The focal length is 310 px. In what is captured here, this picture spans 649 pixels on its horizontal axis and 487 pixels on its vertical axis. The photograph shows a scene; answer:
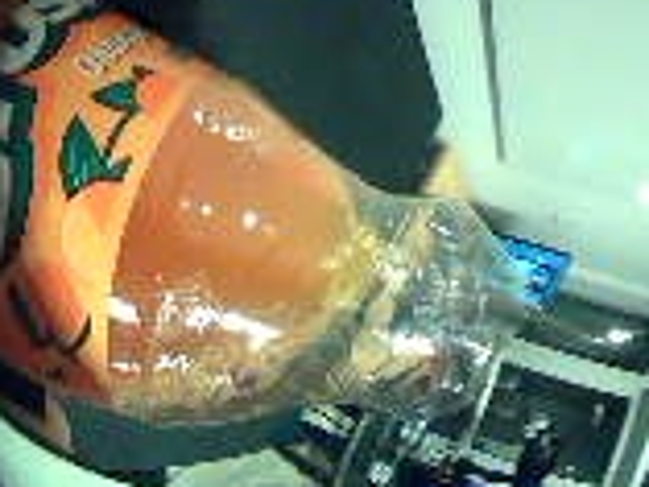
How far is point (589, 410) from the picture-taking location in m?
2.513

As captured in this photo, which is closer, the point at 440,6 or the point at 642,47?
the point at 642,47

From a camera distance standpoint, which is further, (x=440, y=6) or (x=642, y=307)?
(x=642, y=307)

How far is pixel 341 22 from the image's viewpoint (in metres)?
0.427

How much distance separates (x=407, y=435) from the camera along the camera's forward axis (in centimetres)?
135.3

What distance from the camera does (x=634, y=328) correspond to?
1.650 meters

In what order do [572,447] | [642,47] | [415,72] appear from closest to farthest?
[642,47] → [415,72] → [572,447]

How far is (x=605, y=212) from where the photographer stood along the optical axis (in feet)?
2.395

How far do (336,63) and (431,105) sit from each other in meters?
0.353

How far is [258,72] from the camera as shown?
0.378 m

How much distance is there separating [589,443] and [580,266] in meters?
2.930

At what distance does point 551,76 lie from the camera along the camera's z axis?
46.6 centimetres

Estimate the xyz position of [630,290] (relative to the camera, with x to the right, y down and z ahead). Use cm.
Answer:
(161.0, 34.9, 116.4)

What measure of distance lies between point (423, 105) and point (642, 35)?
1.639ft

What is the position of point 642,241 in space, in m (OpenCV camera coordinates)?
(1.109, 0.037, 0.730)

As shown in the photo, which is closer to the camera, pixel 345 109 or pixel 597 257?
pixel 345 109

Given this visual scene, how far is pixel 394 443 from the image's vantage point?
51.50 inches

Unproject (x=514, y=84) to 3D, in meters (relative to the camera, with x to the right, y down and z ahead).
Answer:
(0.397, -0.363, 0.554)

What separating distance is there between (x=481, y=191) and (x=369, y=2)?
0.864 meters

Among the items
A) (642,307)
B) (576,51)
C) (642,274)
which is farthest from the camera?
(642,307)

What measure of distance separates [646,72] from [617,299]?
1824mm

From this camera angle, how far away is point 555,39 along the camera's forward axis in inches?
15.36

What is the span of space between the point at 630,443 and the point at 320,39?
2823 millimetres
